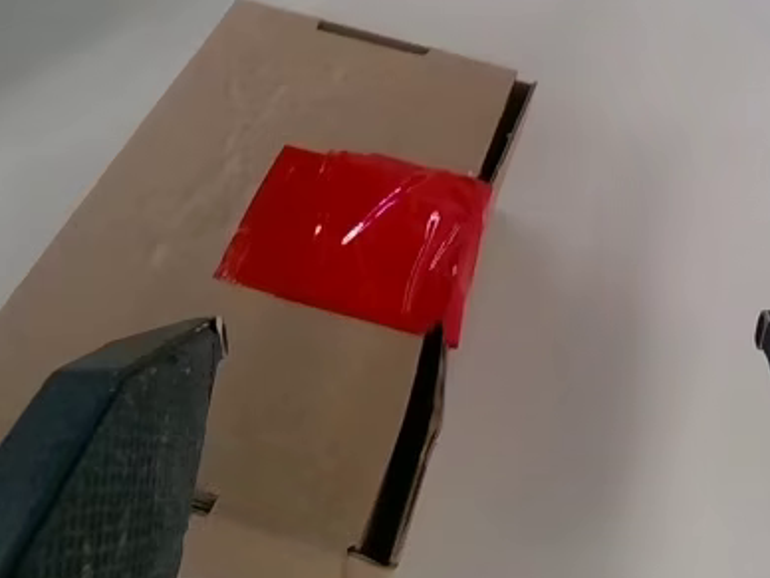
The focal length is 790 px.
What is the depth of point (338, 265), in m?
0.184
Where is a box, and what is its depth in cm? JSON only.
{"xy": [326, 410], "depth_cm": 16.3}
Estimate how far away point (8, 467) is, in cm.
6.3
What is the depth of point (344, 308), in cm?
17.7
